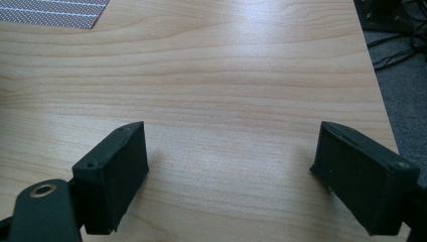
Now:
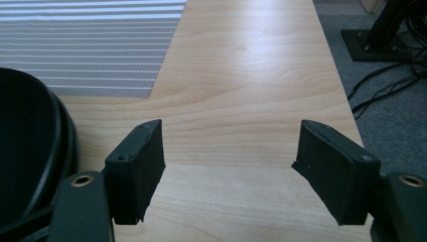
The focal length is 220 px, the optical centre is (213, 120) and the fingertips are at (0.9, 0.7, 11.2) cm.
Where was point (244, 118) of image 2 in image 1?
[224, 63]
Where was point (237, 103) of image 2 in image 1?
[216, 43]
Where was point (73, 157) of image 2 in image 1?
out of view
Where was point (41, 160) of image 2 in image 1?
out of view
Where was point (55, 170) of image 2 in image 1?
out of view
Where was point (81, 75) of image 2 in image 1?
out of view
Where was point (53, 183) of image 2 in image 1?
out of view
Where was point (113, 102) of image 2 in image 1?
[40, 31]
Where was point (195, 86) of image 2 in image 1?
[161, 17]
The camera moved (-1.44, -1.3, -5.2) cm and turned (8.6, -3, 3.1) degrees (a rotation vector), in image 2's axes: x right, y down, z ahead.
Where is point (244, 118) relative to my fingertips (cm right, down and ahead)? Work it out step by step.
Same point in image 1: (224, 63)
Lens distortion: small
Without the rotation = (224, 63) rotated by (-8.6, 3, -3.1) degrees = (233, 96)
Parallax in y = 96 − 118 = -22 px
Pixels from centre = 96 − 120 = -24 px
Depth = (focal length × move down − pixels from centre × move ahead) / parallax = (220 × (-1.3) − (-24) × (-5.2)) / (-22) = (-286 − 124.8) / (-22) = -410.8 / (-22) = 18.7 cm
Right of the camera = (x − centre x) × depth / focal length = (244 − 213) × 18.7 / 220 = 2.6 cm
Down from the camera = (y − centre y) × depth / focal length = (118 − 120) × 18.7 / 220 = -0.2 cm
Offset = (right, down, depth) − fingertips = (2.6, -0.2, 18.7) − (0.9, 0.7, 11.2) = (1.7, -0.9, 7.5) cm
Between the fingers? no
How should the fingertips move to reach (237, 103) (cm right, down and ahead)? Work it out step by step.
Same point in image 1: (216, 43)
Lens distortion: small
Without the rotation = (216, 43) rotated by (-8.6, 3, -3.1) degrees = (224, 78)
Parallax in y = 78 − 103 = -25 px
Pixels from centre = 78 − 120 = -42 px
Depth = (focal length × move down − pixels from centre × move ahead) / parallax = (220 × (-1.3) − (-42) × (-5.2)) / (-25) = (-286 − 218.4) / (-25) = -504.4 / (-25) = 20.2 cm
Right of the camera = (x − centre x) × depth / focal length = (237 − 213) × 20.2 / 220 = 2.2 cm
Down from the camera = (y − centre y) × depth / focal length = (103 − 120) × 20.2 / 220 = -1.6 cm
Offset = (right, down, depth) − fingertips = (2.2, -1.6, 20.2) − (0.9, 0.7, 11.2) = (1.3, -2.3, 9.0) cm
Between the fingers? no
